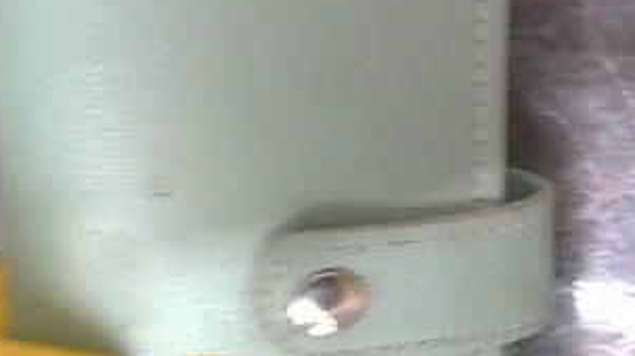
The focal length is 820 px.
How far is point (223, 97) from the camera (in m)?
0.108
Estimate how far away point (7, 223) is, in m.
0.117
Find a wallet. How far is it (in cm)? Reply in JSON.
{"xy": [246, 112], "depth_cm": 10.8}
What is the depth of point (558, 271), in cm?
13.4
